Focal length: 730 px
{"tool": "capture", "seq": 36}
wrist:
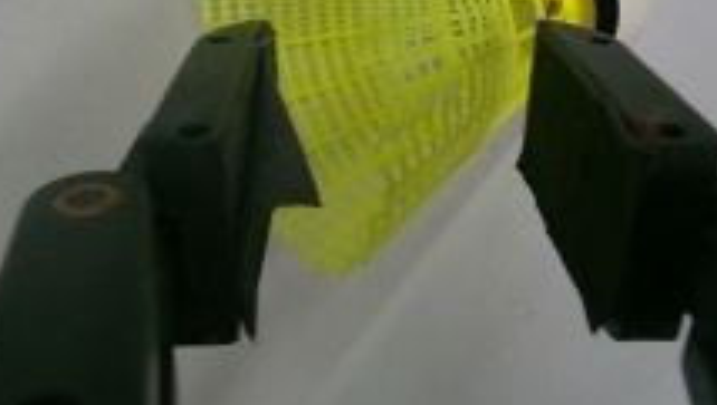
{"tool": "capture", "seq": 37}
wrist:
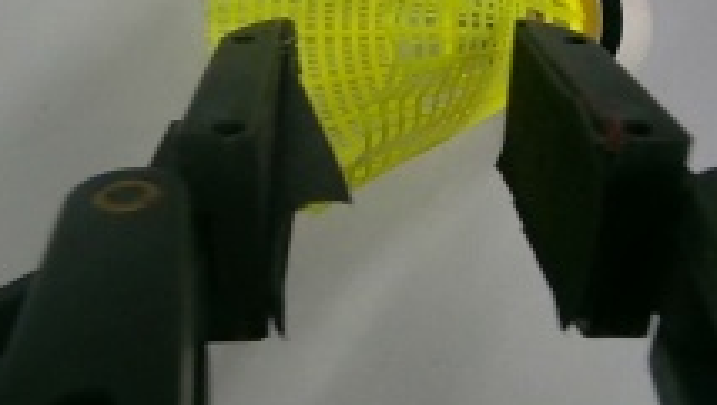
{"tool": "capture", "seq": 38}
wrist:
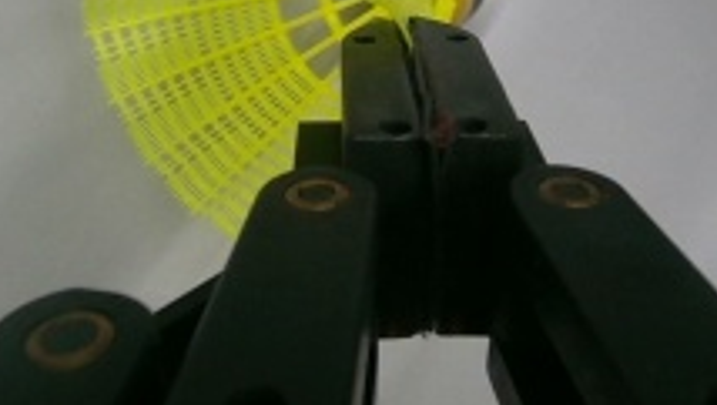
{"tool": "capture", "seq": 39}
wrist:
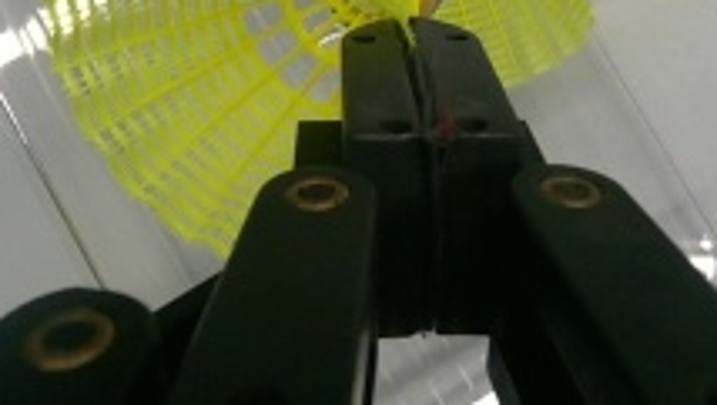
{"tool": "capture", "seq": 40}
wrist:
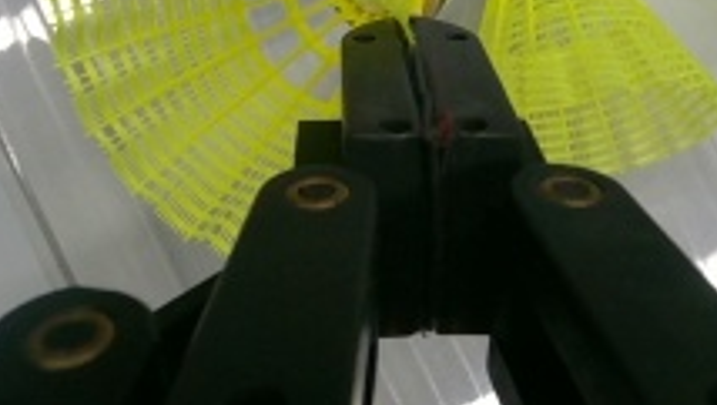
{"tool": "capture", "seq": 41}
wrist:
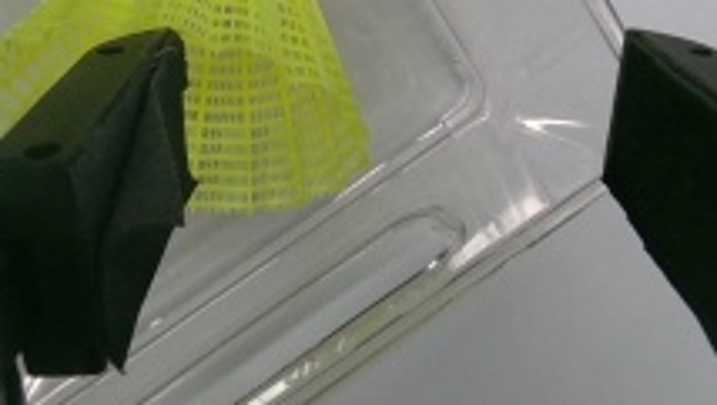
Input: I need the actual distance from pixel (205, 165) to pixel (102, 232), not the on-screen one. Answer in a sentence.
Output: The real-world distance between pixel (205, 165) and pixel (102, 232) is approximately 8.3 cm.
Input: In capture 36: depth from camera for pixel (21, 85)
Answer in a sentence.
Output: Looking through the camera, pixel (21, 85) is about 12.8 cm away.
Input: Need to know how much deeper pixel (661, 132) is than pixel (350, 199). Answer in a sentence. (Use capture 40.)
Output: Along the optical axis, pixel (661, 132) is offset behind pixel (350, 199) by 10.3 cm.
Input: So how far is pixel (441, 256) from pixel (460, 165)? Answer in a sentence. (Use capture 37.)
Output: Pixel (441, 256) and pixel (460, 165) sit about 1.9 cm from each other.
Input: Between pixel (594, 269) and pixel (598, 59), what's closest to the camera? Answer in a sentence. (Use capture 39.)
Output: Between pixel (594, 269) and pixel (598, 59), the lens is nearest to pixel (594, 269).
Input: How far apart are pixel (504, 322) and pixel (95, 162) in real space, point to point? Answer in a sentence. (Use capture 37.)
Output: A straight line from pixel (504, 322) to pixel (95, 162) would be 8.9 cm long.
